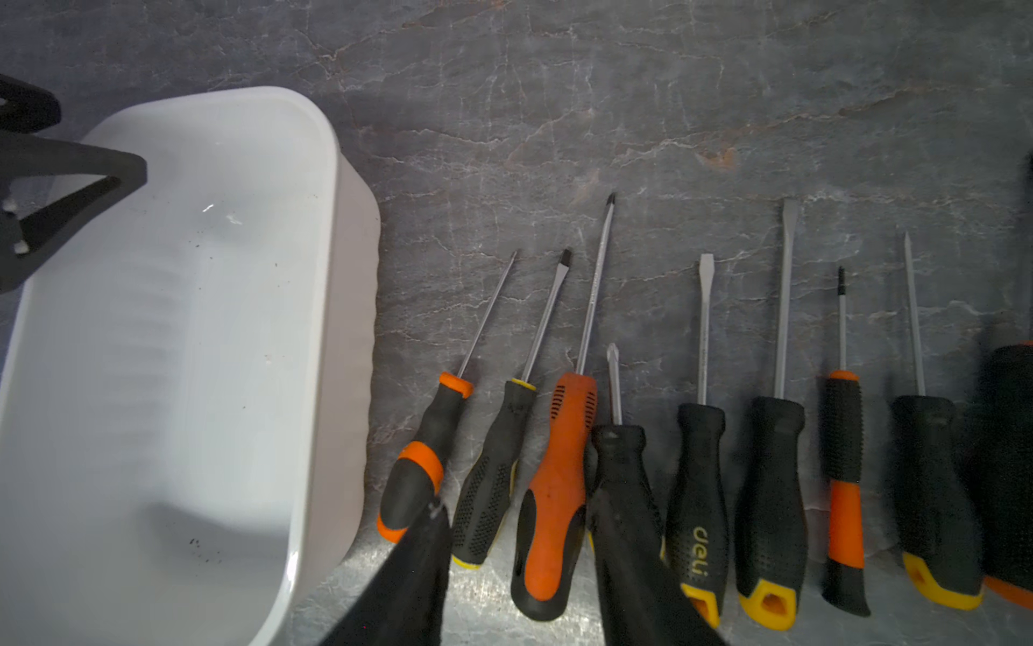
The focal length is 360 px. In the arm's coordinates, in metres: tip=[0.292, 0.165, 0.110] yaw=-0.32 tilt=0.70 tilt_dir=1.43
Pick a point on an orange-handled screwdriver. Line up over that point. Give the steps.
Orange-handled screwdriver: pixel (561, 475)
Spot straight below the gripper: (543, 470)
Error right in the image ≈ 0.009 m
Error up in the image ≈ -0.001 m
Image right, in the arm's axes = (cos(yaw), sin(yaw)) = (cos(-0.32), sin(-0.32)) = (0.949, -0.315)
Image up, in the arm's axes = (-sin(yaw), cos(yaw)) = (0.315, 0.949)
Move = error right × image right + error up × image up = 0.009 × (0.949, -0.315) + (-0.001) × (0.315, 0.949) = (0.008, -0.004) m
Goal = tip + move = (0.292, 0.165) + (0.008, -0.004) = (0.300, 0.161) m
Distance to move = √(0.008² + (-0.004)²) = 0.009 m
Already lined up (within 0.02 m)? 0.009 < 0.02, so yes
